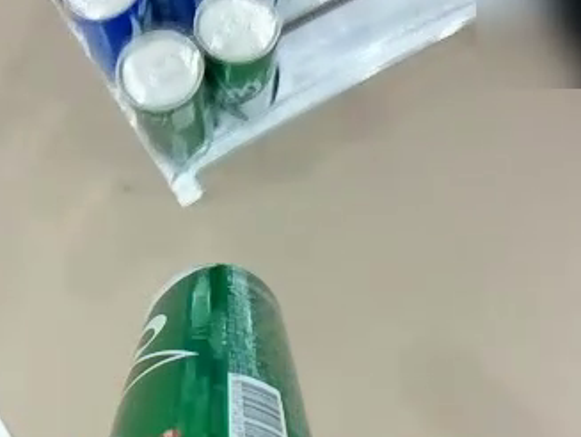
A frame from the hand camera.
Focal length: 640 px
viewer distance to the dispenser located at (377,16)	53.3 centimeters
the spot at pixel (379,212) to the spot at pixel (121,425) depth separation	38.4 centimeters
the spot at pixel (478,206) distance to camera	51.2 centimeters
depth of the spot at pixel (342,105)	51.9 centimeters
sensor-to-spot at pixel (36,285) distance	47.8 centimeters
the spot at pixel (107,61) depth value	45.2 centimeters
